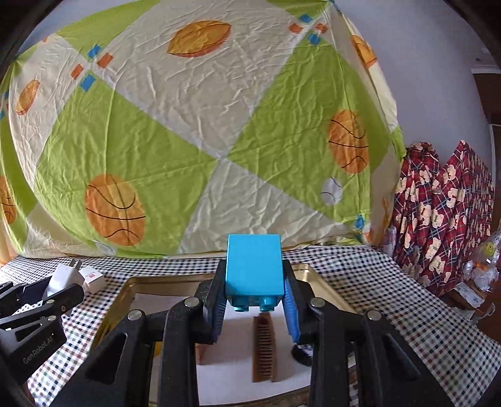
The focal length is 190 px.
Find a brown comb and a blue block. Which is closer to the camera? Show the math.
Brown comb: pixel (265, 348), depth: about 17.3 cm
Blue block: pixel (254, 270), depth: about 10.1 cm
Comparison: 10.1 < 17.3
Answer: blue block
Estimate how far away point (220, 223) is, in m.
0.389
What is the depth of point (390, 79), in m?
0.360
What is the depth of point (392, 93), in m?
0.352
